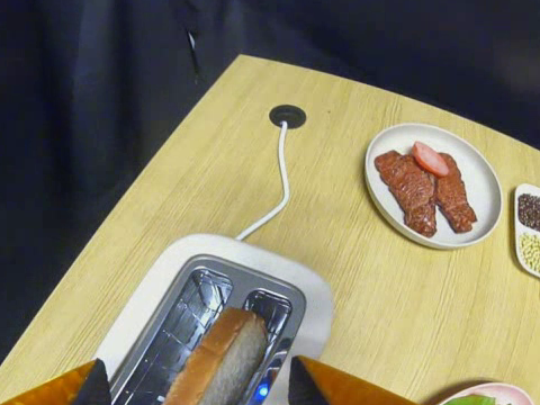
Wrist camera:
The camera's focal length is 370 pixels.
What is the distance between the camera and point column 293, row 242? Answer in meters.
0.421 m

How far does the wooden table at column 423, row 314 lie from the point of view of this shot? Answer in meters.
0.371 m

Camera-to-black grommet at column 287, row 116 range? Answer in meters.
0.550 m

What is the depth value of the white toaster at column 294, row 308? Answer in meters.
0.211 m

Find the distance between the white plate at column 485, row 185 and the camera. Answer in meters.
0.462 m

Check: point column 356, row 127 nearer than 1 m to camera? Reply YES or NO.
YES

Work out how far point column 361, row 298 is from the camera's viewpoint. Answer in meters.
0.382 m

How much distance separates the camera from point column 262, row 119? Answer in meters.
0.548 m

